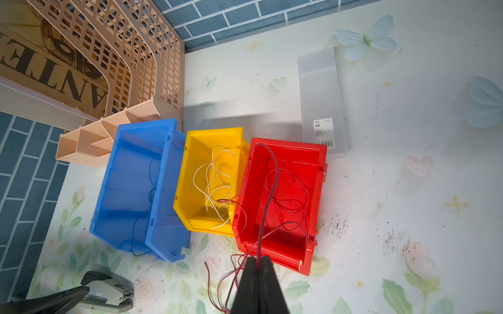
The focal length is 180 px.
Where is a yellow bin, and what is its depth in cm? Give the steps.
Position in the image: (201, 217)
Edge pixels: (201, 231), (220, 129)
Span in the image = √((220 - 201)² + (231 - 129)²) = 104 px
Physical span ≈ 18.5 cm
Distance = focal length × physical span / span in the image = 180 × 18.5 / 104 = 32.0 cm
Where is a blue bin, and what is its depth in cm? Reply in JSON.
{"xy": [149, 144], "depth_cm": 42.1}
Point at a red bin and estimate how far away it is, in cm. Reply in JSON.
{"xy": [301, 158], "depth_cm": 31.8}
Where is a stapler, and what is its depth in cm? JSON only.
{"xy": [109, 297], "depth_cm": 37.9}
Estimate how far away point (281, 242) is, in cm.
31.5
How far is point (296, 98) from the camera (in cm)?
38.4
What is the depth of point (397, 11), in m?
0.361
